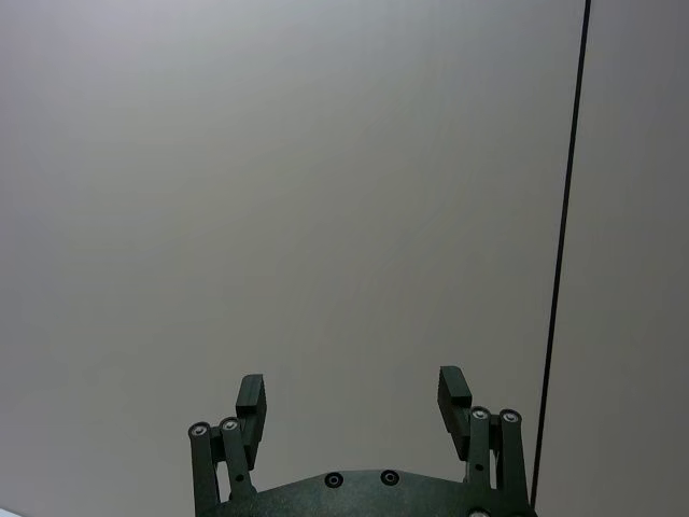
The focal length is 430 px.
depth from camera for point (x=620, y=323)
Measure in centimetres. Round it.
Depth: 34 centimetres.
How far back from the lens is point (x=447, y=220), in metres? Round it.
Close to 0.39 metres.
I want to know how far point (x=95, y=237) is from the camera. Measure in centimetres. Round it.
Around 49 centimetres.
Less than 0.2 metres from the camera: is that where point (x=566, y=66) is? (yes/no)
No.
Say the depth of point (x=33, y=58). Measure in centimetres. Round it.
I'd say 53 centimetres.
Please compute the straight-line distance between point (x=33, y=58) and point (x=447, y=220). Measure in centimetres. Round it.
Just about 55 centimetres.
